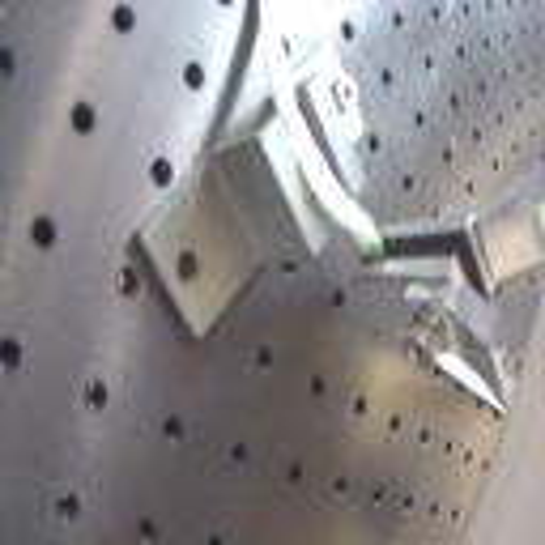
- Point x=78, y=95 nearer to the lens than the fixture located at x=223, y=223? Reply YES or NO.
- YES
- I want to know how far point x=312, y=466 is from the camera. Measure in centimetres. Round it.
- 16 centimetres
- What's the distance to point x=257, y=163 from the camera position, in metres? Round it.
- 0.11 metres
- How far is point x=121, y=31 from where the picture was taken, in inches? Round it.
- 5 inches
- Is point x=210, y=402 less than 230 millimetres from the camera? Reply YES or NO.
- YES
